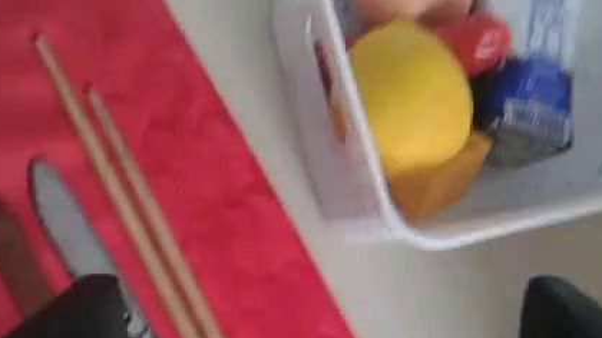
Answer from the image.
Prompt: If you edit the photo so the lemon at (x=409, y=95) and the chopsticks at (x=144, y=231) trade places, would the lemon at (x=409, y=95) then be on the left or right of the chopsticks at (x=144, y=231)?
Options: right | left
Response: left

Prompt: If sunlight bounced off a mirror at the lemon at (x=409, y=95) and landed on the chopsticks at (x=144, y=231), which way in the frame would the reflected light travel, left or right?
Options: left | right
Response: left

